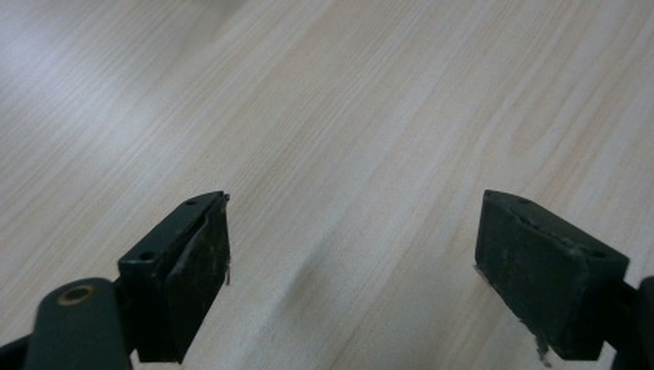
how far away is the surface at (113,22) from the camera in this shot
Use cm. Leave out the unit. 23.0
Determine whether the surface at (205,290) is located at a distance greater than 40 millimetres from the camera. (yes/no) Yes
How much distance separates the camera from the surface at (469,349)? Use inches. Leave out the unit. 4.1
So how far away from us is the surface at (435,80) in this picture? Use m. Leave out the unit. 0.149
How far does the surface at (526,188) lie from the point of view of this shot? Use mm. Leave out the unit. 121
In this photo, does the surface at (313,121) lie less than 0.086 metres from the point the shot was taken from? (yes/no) No
